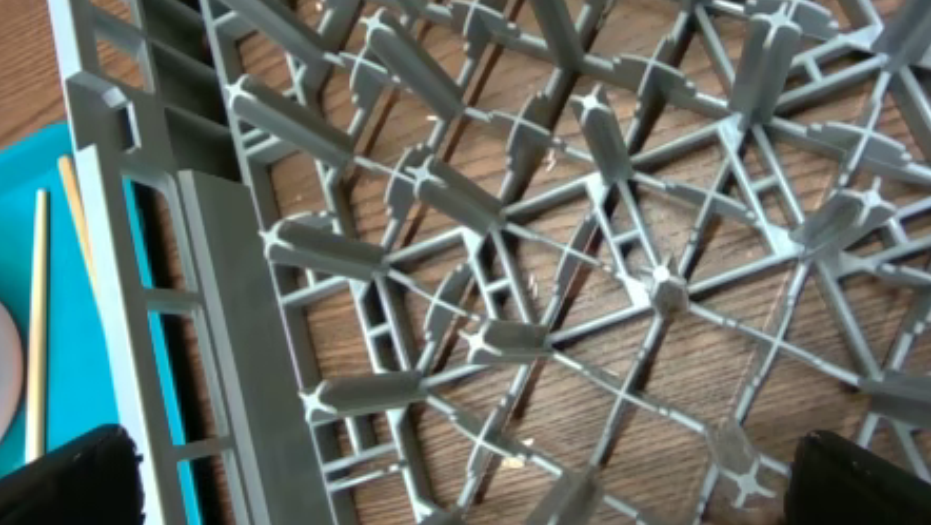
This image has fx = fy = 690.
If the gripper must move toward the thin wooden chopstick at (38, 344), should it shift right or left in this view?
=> left
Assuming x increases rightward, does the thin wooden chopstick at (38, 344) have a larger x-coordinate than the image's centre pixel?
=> no
